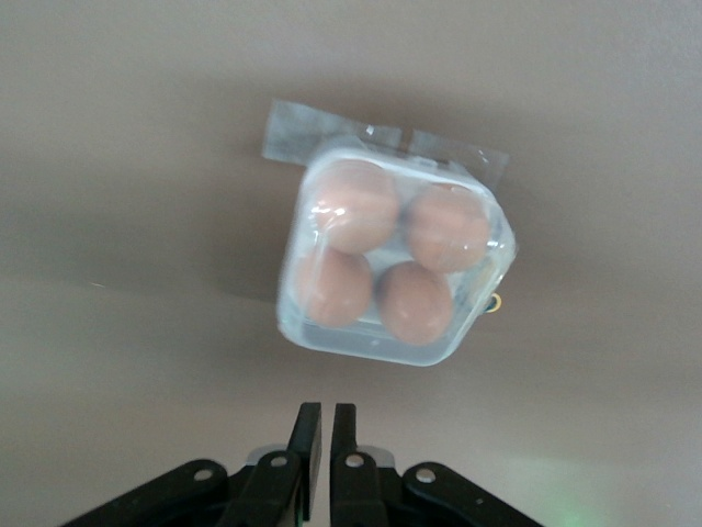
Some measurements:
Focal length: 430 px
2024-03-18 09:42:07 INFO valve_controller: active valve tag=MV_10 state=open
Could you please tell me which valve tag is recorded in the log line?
The valve tag recorded in the log line is MV_10.

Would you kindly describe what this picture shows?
A clear plastic container holding four brown eggs sits on a plain surface, with the dark jaws of a gripper at the bottom edge.

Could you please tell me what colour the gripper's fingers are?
Black

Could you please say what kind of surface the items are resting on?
A plain, smooth greyish-beige surface

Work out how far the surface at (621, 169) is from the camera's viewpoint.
Approx. 0.251 m

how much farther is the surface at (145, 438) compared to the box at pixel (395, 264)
Approx. 0.119 m

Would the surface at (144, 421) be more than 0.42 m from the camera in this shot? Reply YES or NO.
NO

